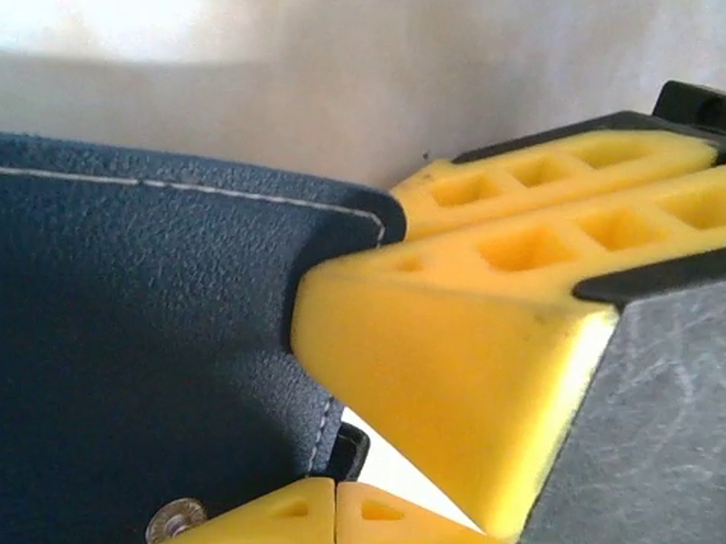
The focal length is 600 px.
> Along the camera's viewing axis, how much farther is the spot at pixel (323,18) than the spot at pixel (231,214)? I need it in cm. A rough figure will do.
2
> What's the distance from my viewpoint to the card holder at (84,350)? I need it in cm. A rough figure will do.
7
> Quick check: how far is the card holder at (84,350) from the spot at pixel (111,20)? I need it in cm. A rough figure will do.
4
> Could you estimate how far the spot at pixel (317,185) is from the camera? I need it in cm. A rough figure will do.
8
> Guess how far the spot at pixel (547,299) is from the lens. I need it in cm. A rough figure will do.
6
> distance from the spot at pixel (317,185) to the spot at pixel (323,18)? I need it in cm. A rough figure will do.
3
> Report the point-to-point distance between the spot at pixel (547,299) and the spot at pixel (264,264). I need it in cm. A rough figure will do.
4
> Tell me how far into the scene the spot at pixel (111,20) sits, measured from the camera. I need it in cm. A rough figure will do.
7
